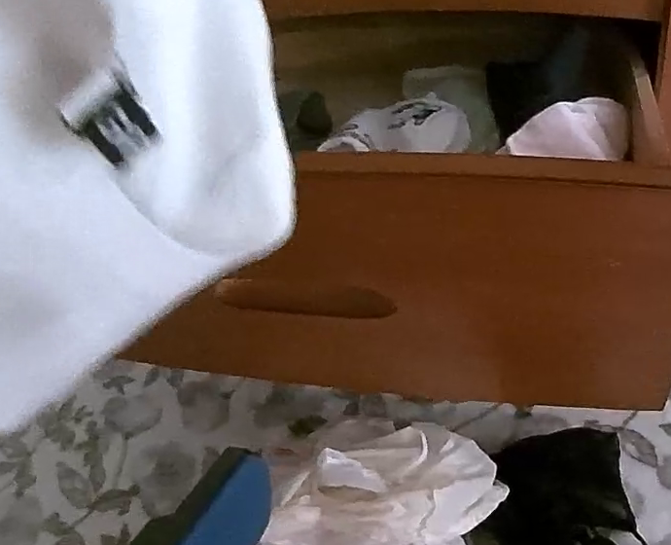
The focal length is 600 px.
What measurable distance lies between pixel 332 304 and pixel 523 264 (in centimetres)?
9.9

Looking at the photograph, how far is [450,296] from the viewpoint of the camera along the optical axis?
0.270 metres

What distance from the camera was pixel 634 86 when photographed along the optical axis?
339mm

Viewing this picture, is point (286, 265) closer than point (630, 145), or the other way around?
point (286, 265)

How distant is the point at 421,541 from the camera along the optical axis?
0.283 meters

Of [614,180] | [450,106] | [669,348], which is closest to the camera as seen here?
[614,180]

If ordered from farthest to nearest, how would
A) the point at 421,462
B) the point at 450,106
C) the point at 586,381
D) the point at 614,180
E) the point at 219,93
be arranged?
1. the point at 450,106
2. the point at 421,462
3. the point at 586,381
4. the point at 614,180
5. the point at 219,93

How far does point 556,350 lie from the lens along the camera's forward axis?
0.895 feet

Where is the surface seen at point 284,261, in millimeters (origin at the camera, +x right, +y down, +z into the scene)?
(-25, -5, 287)

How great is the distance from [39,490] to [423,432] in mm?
372

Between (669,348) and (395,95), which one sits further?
(395,95)

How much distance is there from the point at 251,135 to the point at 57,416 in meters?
0.537

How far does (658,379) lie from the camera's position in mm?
266

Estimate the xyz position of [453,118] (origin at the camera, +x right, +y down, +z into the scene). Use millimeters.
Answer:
(78, -106, 395)

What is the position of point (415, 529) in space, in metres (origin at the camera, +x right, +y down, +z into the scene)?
(0.035, 0.131, 0.284)

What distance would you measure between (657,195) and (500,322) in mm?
99

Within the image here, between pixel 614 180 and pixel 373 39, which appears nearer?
pixel 614 180

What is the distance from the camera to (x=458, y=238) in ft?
0.809

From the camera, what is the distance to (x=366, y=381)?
332 mm

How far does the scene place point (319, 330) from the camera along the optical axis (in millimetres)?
313

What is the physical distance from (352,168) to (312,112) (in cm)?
20.2

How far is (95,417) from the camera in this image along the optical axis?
1.727 ft

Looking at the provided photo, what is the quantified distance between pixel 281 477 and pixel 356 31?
1.252 feet
